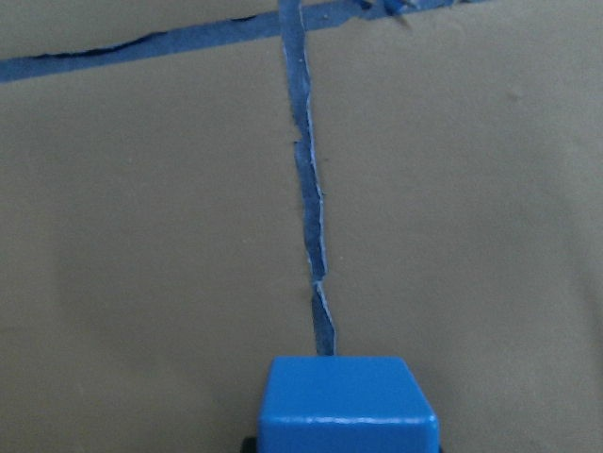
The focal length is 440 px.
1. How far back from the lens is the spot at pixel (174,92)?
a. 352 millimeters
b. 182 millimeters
b.
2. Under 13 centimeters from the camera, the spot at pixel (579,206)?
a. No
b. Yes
a.
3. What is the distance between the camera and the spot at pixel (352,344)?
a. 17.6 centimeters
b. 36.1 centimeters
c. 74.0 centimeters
a.
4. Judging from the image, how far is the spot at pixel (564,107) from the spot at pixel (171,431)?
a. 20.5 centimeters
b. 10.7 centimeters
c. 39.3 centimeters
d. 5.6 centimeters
a.
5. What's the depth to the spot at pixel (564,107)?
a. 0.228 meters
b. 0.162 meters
b.
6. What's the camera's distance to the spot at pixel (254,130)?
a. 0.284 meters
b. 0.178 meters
b.
